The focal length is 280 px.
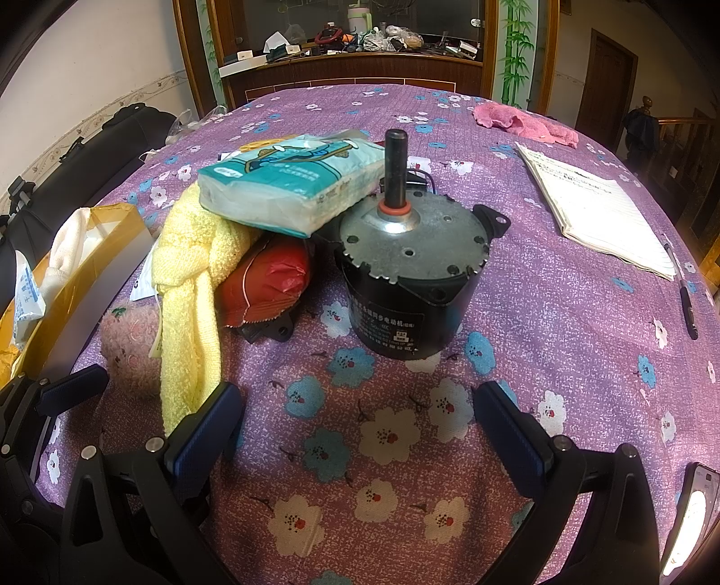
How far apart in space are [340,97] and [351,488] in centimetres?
58.3

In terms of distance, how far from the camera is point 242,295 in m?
0.110

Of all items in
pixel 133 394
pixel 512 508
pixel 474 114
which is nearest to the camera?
pixel 512 508

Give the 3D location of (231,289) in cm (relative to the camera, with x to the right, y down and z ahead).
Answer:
(-5.5, -0.6, 11.2)

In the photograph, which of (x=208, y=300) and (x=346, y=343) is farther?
(x=346, y=343)

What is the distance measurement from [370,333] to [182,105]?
6.387ft

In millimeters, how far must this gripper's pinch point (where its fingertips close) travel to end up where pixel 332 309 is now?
38

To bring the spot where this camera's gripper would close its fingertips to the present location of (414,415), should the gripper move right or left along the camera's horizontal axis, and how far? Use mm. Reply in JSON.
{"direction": "right", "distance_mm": 22}

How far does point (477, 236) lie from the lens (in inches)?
3.77

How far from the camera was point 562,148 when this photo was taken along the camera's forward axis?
296 millimetres

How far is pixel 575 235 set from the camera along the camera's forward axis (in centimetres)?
16.3

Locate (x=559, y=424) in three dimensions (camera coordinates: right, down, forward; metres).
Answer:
(0.094, 0.057, 0.095)

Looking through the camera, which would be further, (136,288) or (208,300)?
(136,288)

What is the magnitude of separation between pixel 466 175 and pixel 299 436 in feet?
0.665

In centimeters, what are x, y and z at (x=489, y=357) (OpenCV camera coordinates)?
(6.2, 2.6, 12.0)

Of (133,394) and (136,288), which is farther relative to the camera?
(136,288)

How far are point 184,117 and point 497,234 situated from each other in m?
1.456

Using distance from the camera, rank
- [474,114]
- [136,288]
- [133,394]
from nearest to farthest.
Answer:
[133,394], [136,288], [474,114]

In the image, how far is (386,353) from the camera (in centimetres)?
12.3

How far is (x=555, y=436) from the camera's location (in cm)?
6.3

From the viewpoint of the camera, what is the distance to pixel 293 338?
0.425 ft

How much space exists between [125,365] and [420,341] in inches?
5.56

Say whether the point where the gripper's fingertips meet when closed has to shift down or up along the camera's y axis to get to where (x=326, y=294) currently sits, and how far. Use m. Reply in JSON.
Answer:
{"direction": "up", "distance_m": 0.041}

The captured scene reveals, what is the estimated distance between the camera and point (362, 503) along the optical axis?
87 mm

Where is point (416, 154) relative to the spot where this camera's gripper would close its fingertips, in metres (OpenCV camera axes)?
(0.059, -0.191, 0.125)

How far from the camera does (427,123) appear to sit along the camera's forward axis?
1.065 feet

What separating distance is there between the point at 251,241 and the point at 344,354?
66 mm
